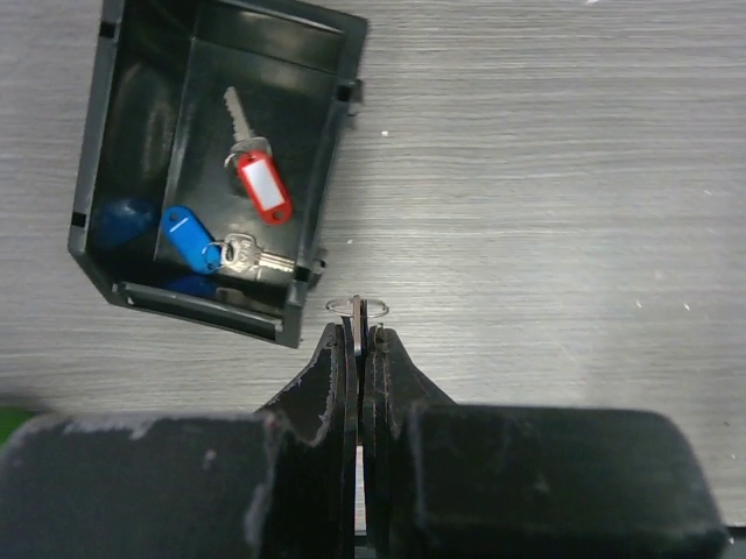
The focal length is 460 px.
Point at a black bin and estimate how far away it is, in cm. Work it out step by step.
Position in the image: (336, 128)
Edge pixels: (85, 128), (328, 181)
Size in pixels = sqrt((328 - 85)^2 + (181 - 128)^2) = 249 px
Physical size: about 11.7 cm
Depth = focal length * physical size / size in pixels = 460 * 11.7 / 249 = 21.6 cm
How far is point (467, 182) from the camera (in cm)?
29.6
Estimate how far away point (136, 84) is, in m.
0.231
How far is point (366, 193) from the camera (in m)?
0.296
